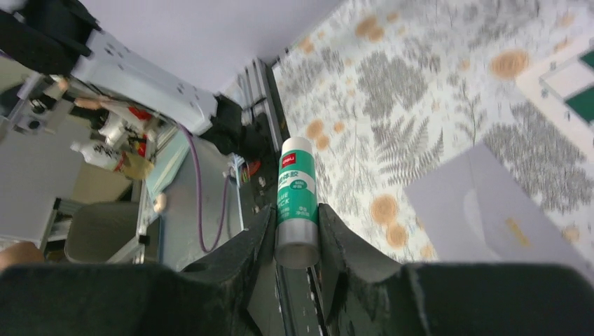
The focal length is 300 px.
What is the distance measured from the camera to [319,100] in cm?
58.4

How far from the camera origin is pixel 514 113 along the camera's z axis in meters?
0.348

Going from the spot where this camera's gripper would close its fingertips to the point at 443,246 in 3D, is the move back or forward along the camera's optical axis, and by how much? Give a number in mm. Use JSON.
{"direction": "forward", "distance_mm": 197}

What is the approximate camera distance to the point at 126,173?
100.9cm

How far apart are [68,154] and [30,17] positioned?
84.82 inches

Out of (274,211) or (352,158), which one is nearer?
(274,211)

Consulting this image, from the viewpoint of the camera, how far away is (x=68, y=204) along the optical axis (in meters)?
2.025

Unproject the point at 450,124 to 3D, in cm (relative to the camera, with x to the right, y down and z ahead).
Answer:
(19.7, -6.2, 39.3)

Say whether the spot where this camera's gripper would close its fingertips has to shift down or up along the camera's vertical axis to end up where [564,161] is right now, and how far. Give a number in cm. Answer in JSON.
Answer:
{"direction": "up", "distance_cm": 2.8}

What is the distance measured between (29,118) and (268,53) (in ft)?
1.992

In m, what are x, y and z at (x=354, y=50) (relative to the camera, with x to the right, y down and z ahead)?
(0.103, -0.229, 0.570)

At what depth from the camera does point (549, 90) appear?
33.3 cm

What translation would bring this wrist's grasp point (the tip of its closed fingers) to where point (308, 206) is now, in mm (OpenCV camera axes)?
(5, -3, -15)

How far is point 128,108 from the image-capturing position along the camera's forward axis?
3.375 feet

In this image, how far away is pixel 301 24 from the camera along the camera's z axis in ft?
2.522

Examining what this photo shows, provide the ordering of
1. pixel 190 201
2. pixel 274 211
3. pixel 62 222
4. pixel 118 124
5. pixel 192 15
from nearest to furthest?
pixel 274 211
pixel 192 15
pixel 190 201
pixel 118 124
pixel 62 222

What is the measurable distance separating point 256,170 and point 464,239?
40.1 centimetres

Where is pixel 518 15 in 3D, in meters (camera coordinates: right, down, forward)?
(0.283, -0.202, 0.387)

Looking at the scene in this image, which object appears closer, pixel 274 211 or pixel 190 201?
pixel 274 211

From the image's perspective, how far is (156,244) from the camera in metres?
0.792

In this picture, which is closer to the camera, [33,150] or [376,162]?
[376,162]

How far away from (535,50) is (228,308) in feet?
1.497

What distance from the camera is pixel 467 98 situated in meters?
0.391

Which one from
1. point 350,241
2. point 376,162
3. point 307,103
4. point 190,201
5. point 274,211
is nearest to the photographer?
point 350,241

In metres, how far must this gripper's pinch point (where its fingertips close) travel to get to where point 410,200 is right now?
0.283

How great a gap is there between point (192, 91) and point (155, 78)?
6.2cm

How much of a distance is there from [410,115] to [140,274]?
45.3 centimetres
